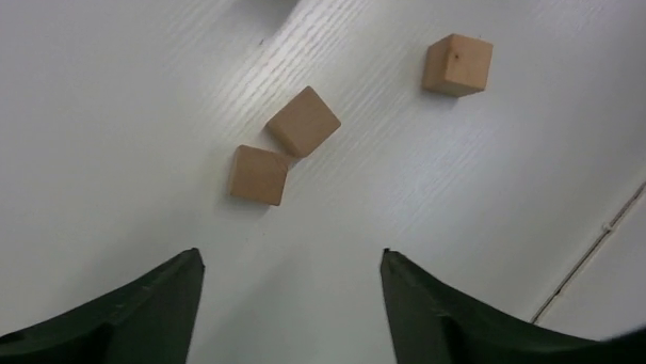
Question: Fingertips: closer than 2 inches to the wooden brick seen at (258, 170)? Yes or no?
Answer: No

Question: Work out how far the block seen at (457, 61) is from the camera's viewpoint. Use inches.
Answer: 10.0 inches from the camera.

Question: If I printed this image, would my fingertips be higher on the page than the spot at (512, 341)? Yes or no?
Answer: Yes.

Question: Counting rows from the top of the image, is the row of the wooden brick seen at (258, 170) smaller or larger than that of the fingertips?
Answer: The row number is smaller for the wooden brick seen at (258, 170).

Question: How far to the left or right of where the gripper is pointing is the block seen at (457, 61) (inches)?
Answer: It comes to 3.9 inches right.

